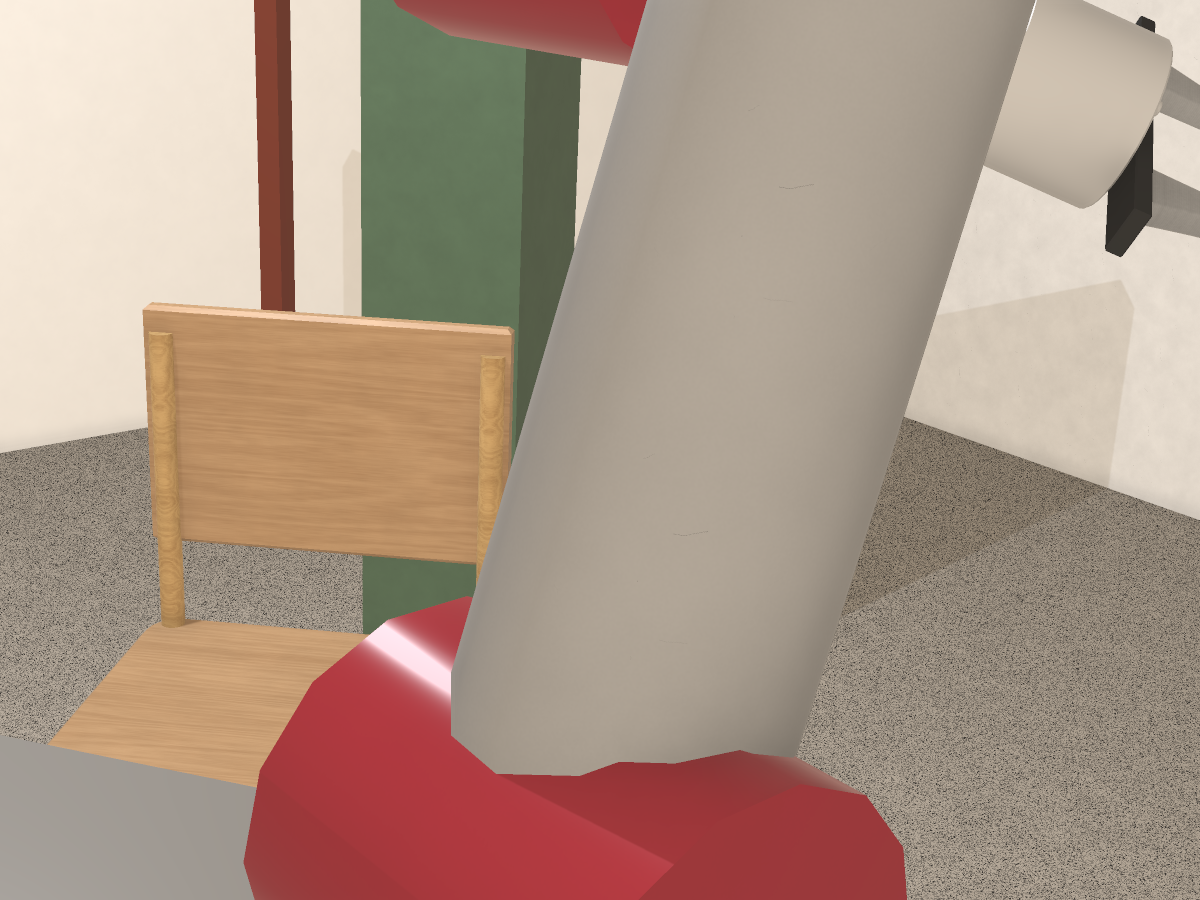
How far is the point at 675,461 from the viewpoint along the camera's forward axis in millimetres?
354

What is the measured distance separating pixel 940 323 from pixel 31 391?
221.5 centimetres

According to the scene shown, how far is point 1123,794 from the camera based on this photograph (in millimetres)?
2678

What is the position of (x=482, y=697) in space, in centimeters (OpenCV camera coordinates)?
(-2.6, 5.4, 37.7)

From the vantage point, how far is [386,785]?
1.256 feet

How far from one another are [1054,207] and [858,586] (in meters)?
1.168

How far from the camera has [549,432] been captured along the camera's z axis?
37.3 cm

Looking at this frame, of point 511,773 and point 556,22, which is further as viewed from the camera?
point 556,22

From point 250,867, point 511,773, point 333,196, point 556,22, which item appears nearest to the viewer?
point 511,773

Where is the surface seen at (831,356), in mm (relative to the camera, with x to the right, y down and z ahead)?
(48, -19, 355)

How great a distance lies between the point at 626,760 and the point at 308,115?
4.004 meters

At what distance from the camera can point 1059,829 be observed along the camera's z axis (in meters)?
2.571

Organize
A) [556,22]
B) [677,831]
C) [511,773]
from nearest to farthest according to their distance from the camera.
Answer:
[677,831]
[511,773]
[556,22]

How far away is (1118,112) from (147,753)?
1.437 metres

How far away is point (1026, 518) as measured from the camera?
3817 millimetres

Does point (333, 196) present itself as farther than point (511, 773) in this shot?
Yes

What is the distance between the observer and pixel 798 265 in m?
0.349

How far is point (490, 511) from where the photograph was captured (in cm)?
194.8

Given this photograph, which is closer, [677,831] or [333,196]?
[677,831]

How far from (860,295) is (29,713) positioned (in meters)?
2.654

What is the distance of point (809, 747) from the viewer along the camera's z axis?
9.118 ft

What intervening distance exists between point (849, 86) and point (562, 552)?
4.44 inches

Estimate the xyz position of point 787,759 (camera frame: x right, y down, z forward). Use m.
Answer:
(0.041, 0.068, 0.379)
